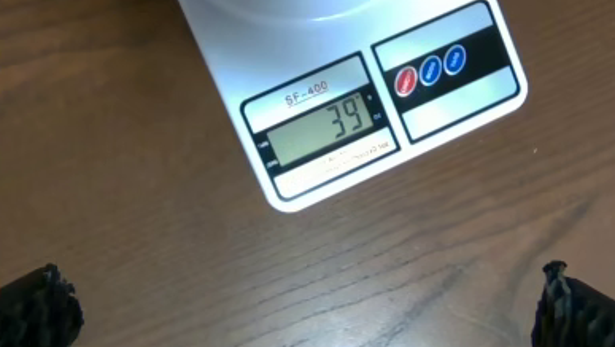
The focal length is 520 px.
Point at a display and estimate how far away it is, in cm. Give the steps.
Location: (336, 121)
Edge pixels: (273, 149), (366, 109)
Apparent span = sqrt((366 - 273)**2 + (149 - 109)**2) = 101 px
Physical span ~ 5.2 cm
Depth = focal length * physical span / apparent span = 520 * 5.2 / 101 = 26.8 cm
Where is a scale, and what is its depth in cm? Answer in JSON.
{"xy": [361, 58], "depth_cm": 26.3}
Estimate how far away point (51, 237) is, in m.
0.264
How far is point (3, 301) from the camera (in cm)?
8.0
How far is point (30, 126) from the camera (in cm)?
26.7
